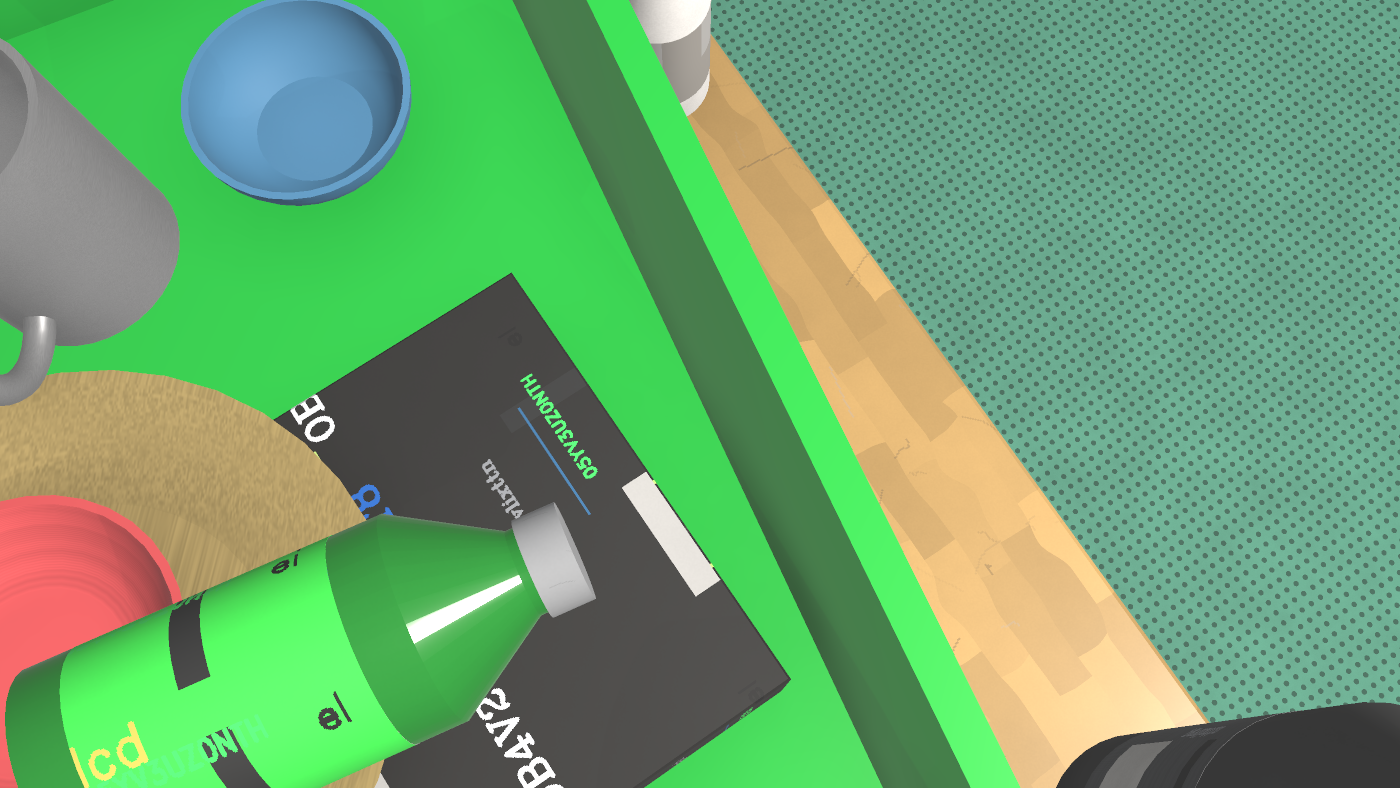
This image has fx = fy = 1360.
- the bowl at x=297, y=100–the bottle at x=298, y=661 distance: 12.3 inches
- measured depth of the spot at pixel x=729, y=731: 20.3 inches
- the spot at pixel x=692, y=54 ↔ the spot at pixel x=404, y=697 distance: 11.7 inches
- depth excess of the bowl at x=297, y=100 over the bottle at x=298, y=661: 9.3 inches
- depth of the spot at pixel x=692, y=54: 21.5 inches
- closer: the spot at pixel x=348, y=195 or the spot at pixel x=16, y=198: The spot at pixel x=16, y=198
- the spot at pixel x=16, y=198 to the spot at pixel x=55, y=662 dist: 5.4 inches
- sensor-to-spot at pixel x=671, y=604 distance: 18.5 inches
